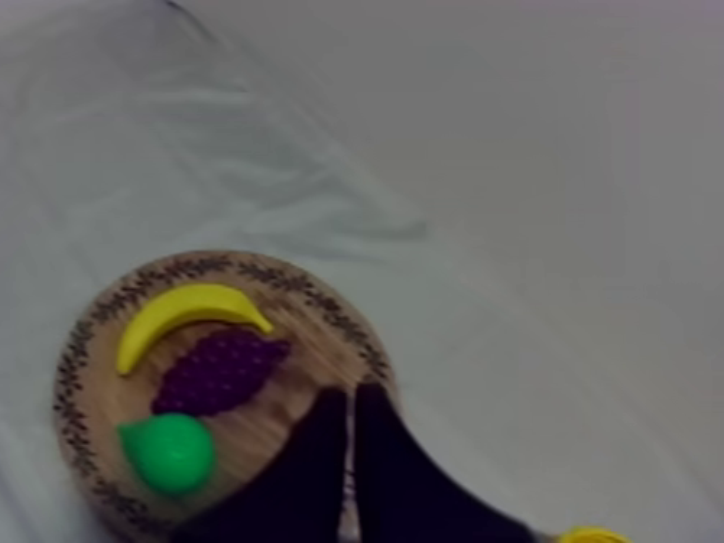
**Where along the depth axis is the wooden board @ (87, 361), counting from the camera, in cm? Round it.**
~45cm

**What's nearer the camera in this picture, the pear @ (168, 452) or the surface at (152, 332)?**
the pear @ (168, 452)

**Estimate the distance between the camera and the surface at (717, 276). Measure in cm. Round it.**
~48cm

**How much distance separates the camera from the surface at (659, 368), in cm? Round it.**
~55cm

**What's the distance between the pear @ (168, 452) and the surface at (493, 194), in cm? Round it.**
~44cm

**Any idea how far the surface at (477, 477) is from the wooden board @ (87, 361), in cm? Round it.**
~37cm

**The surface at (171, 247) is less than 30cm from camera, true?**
no

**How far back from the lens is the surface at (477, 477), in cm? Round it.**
~49cm

